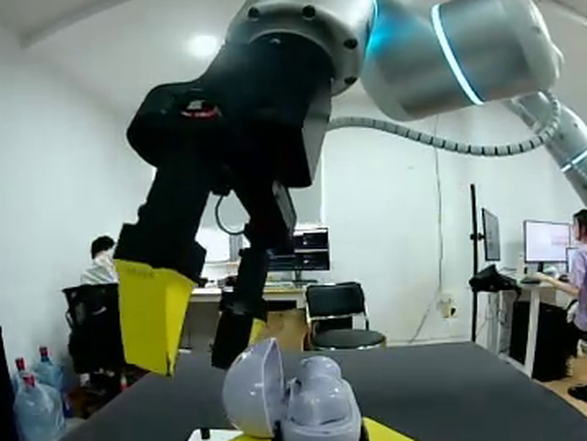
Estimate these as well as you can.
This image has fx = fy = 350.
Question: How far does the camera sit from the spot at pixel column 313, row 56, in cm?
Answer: Around 19.1 centimetres

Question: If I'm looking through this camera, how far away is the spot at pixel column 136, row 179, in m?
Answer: Around 3.178 metres

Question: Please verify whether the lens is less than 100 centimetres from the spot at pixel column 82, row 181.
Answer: No

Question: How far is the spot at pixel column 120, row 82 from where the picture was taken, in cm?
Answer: Around 255.6 centimetres

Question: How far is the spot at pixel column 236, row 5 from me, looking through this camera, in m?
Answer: Around 1.864 metres

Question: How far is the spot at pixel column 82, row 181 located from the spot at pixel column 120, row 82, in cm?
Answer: Around 89.0 centimetres

